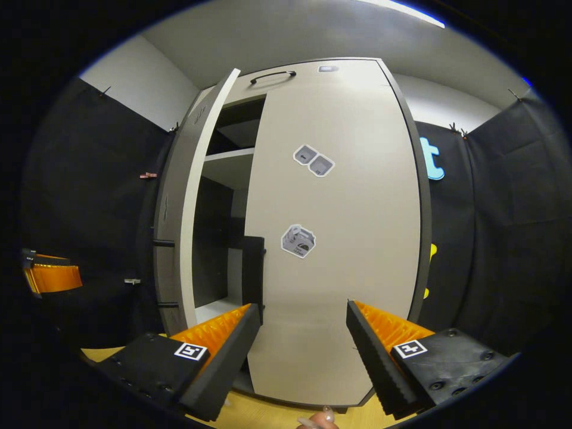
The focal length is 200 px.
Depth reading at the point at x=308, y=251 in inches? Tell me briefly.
Estimated at 9 inches.
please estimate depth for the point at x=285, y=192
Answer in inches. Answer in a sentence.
The depth is 10 inches.
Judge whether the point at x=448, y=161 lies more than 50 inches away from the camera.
no
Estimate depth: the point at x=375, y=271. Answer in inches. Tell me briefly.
Looks like 8 inches.
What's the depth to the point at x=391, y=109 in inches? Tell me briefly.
Roughly 9 inches from the viewpoint.
